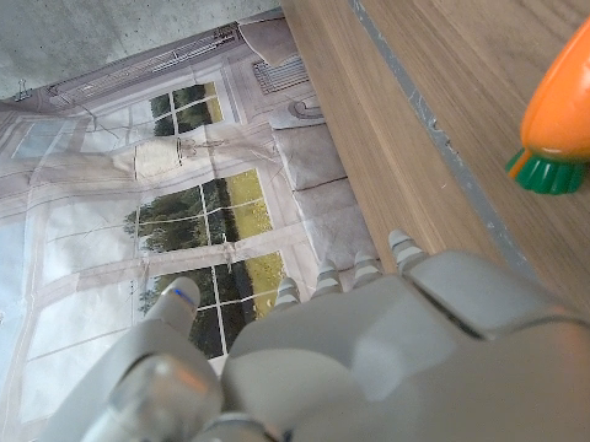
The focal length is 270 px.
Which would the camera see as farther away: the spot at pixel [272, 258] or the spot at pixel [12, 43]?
spot at pixel [12, 43]
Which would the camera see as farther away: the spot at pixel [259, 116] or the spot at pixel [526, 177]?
spot at pixel [259, 116]
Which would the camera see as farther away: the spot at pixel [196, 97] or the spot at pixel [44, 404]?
spot at pixel [196, 97]
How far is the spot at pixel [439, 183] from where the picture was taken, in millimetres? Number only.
297
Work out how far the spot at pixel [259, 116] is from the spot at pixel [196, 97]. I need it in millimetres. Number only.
202
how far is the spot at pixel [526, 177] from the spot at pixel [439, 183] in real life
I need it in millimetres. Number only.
131
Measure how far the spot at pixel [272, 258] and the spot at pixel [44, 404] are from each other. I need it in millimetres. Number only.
379
